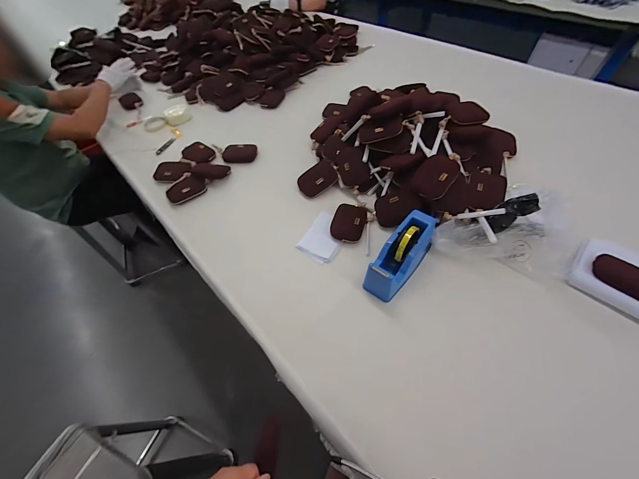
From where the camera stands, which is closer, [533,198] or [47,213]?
[533,198]

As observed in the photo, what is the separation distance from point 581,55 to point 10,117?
3.083 metres

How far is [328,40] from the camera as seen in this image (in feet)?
4.198

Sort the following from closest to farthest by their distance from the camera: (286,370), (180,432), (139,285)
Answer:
(286,370) < (180,432) < (139,285)

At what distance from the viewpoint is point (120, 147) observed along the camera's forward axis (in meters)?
1.095

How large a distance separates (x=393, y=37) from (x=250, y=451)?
1977mm

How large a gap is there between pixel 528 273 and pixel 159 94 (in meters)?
1.578

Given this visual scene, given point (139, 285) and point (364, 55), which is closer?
point (364, 55)

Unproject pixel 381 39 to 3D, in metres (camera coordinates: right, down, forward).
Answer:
(0.318, -1.031, 1.417)

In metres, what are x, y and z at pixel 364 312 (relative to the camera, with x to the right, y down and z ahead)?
(0.101, 0.165, 0.623)

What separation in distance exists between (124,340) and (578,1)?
3.647 metres

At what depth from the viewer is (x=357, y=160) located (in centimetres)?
78.6

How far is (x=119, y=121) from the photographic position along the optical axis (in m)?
1.201

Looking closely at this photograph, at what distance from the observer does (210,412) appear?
4.247ft

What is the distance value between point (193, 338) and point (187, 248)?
2.457 ft

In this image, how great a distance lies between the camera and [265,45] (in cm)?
125.1

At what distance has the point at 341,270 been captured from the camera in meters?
0.672

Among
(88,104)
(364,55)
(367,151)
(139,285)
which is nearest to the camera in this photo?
(367,151)

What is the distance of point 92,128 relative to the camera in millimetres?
1125

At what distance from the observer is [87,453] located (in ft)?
2.316

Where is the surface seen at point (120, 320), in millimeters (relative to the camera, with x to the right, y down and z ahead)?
(-1341, 550, 1857)

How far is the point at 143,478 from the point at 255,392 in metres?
0.512

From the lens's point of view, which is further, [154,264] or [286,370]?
[154,264]
